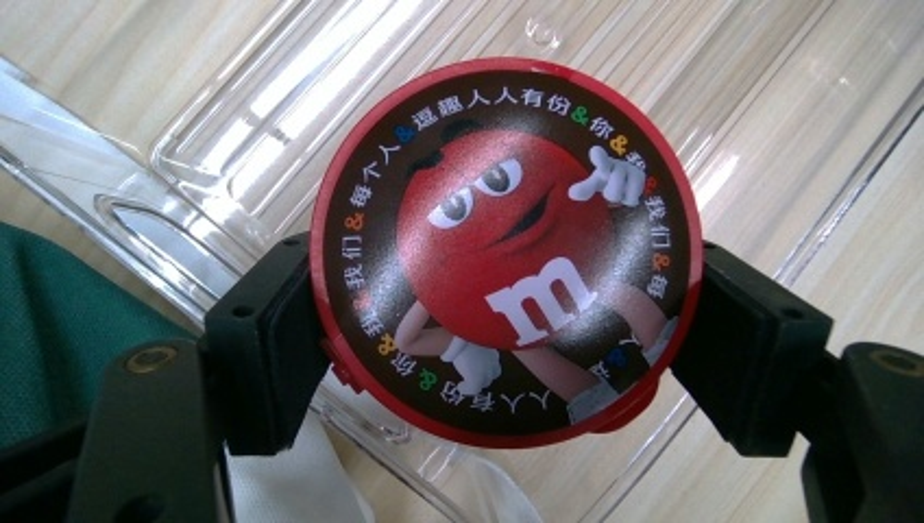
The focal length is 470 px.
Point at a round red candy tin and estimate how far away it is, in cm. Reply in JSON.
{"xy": [508, 242], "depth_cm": 8.1}
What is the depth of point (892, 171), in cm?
18.8
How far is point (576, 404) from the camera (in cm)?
8.1
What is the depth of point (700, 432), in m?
0.18
